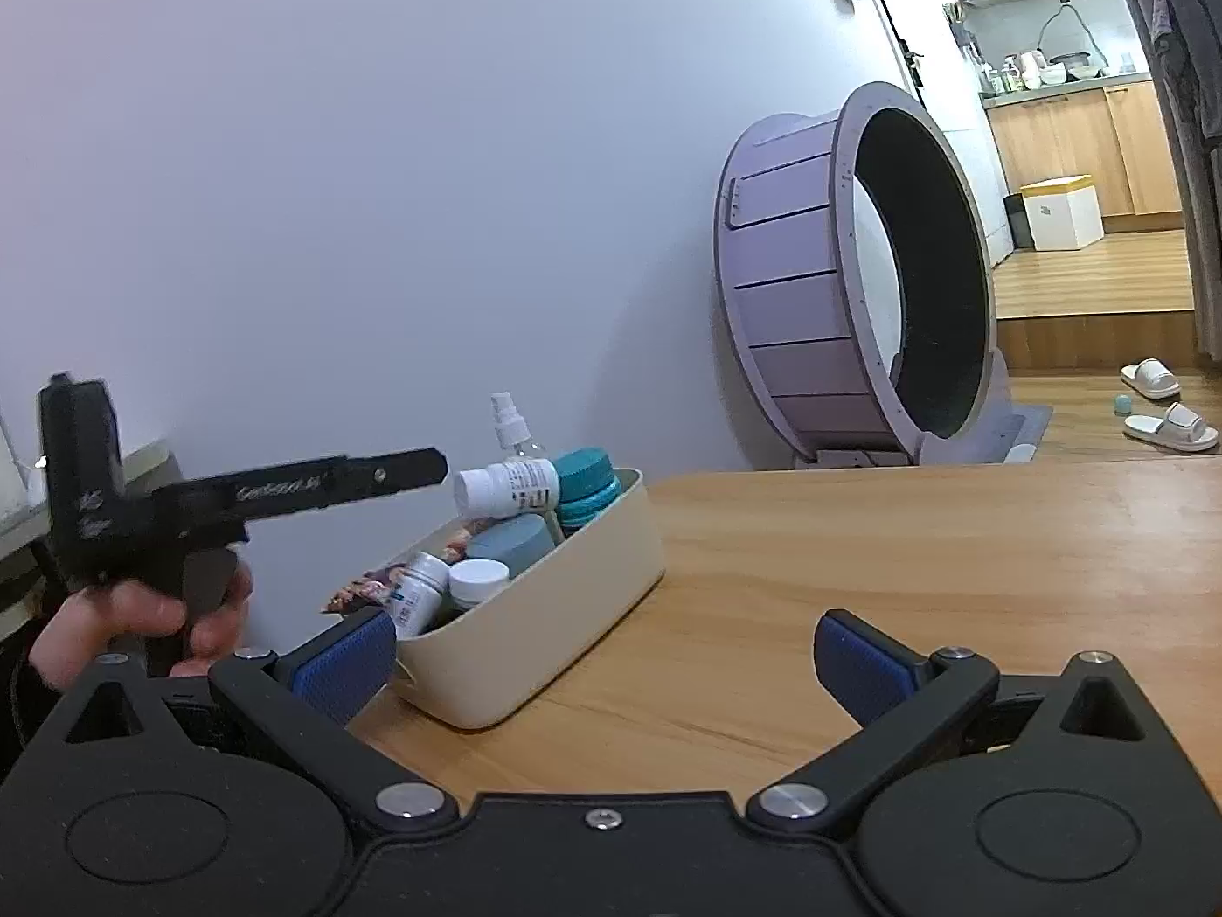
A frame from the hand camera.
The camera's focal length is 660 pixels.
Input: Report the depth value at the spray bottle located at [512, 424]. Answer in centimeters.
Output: 46.2
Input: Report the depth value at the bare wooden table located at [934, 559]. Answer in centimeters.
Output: 33.0
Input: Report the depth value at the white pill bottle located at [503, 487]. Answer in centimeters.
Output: 37.8
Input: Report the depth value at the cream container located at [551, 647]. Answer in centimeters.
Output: 34.9
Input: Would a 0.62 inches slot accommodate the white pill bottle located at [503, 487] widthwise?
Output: no
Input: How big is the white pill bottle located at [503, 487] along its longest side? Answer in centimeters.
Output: 6.3
